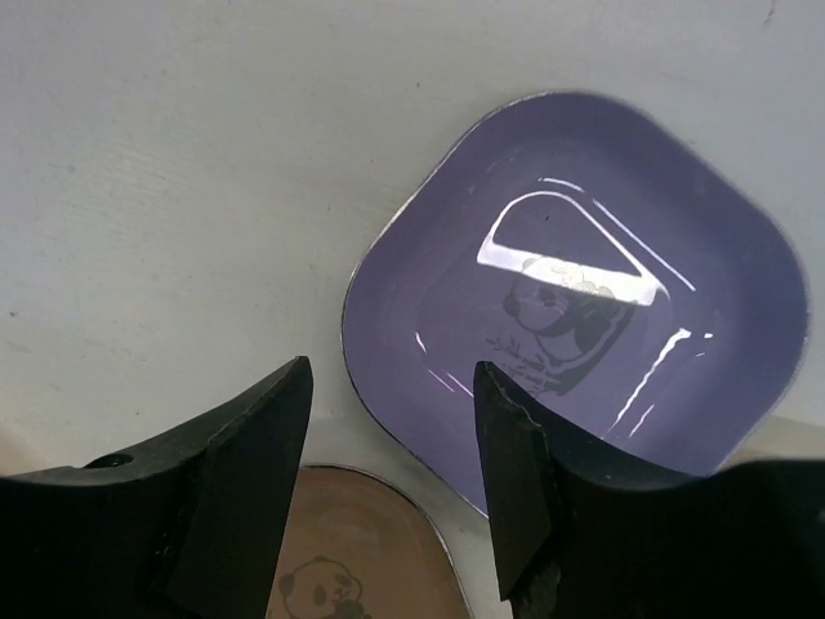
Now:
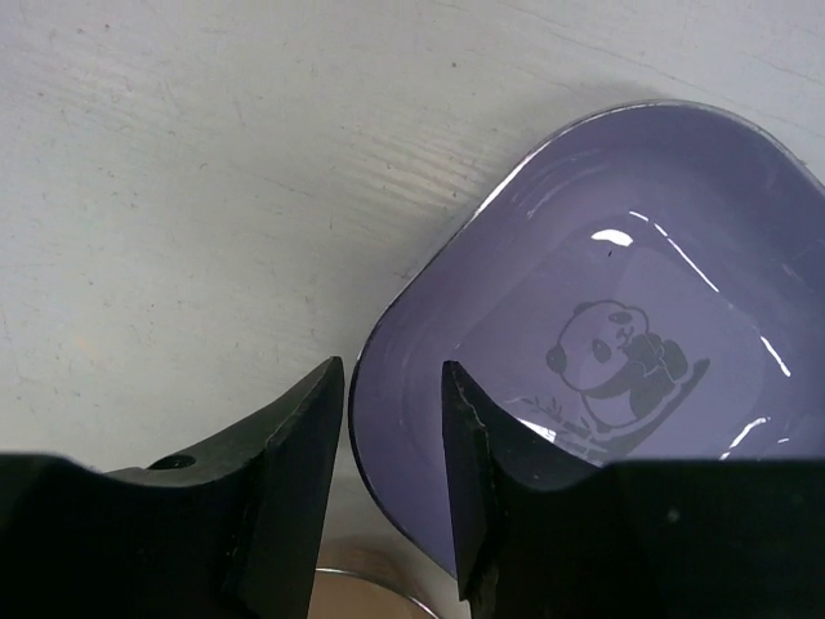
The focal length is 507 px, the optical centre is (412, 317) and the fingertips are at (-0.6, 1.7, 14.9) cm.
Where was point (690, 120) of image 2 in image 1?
[584, 103]
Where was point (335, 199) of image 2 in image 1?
[331, 188]
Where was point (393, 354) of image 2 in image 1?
[378, 303]
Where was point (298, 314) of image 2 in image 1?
[304, 278]
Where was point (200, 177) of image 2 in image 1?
[229, 176]
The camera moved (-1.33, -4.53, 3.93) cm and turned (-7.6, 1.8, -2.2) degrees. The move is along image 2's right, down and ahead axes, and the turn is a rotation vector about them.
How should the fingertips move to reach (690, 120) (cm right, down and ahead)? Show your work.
Match in image 1: (584, 103)
Lens distortion: small
Without the rotation = (584, 103) rotated by (7.6, -1.8, 2.2) degrees = (587, 29)
Disparity in x = 587 - 690 = -103 px
Pixels from centre = 587 - 412 = 175 px
Depth = (focal length × move right - pixels from centre × move ahead) / disparity = (507 × (-1.33) - 175 × 3.93) / (-103) = (-674.31 - 687.75) / (-103) = -1362.06 / (-103) = 13.2 cm
Right of the camera = (x - centre x) × depth / focal length = (690 - 412) × 13.2 / 507 = 7.2 cm
Down from the camera = (y - centre y) × depth / focal length = (120 - 317) × 13.2 / 507 = -5.1 cm
From the fingertips = (right, down, depth) - fingertips = (7.2, -5.1, 13.2) - (-0.6, 1.7, 14.9) = (7.8, -6.8, -1.7) cm
Would closing now pinch that exact spot? no
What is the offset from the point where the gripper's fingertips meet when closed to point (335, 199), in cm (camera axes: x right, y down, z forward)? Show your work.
Match in image 1: (331, 188)
Lens distortion: small
Without the rotation = (331, 188) rotated by (7.6, -1.8, 2.2) degrees = (317, 109)
Disparity in y = 109 - 199 = -90 px
Pixels from centre = 109 - 317 = -208 px
Depth = (focal length × move down - pixels from centre × move ahead) / disparity = (507 × (-4.53) - (-208) × 3.93) / (-90) = (-2296.71 - (-817.44)) / (-90) = -1479.27 / (-90) = 16.4 cm
Right of the camera = (x - centre x) × depth / focal length = (335 - 412) × 16.4 / 507 = -2.5 cm
Down from the camera = (y - centre y) × depth / focal length = (199 - 317) × 16.4 / 507 = -3.8 cm
From the fingertips = (right, down, depth) - fingertips = (-2.5, -3.8, 16.4) - (-0.6, 1.7, 14.9) = (-1.9, -5.5, 1.5) cm
Would closing now pinch that exact spot? no
